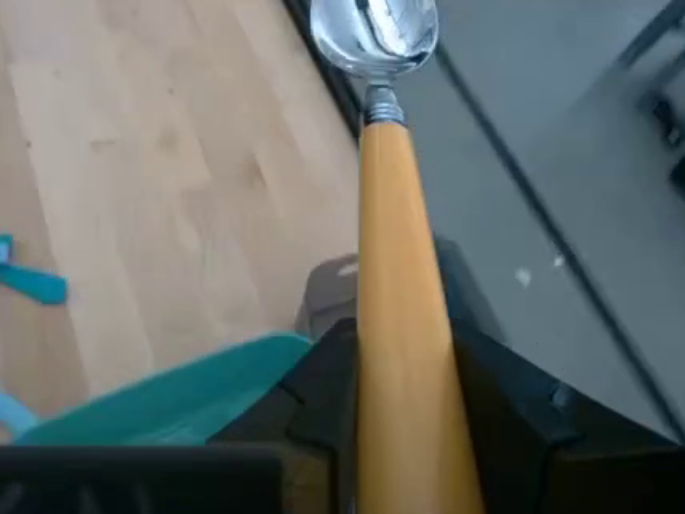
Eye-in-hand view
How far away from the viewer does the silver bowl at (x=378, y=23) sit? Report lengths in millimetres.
167 mm
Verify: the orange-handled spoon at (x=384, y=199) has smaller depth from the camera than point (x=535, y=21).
yes
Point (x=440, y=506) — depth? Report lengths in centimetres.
7.2 cm
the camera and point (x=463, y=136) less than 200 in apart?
yes
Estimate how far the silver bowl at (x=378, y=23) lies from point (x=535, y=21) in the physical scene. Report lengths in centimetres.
270.3 cm
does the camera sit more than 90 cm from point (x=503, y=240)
yes
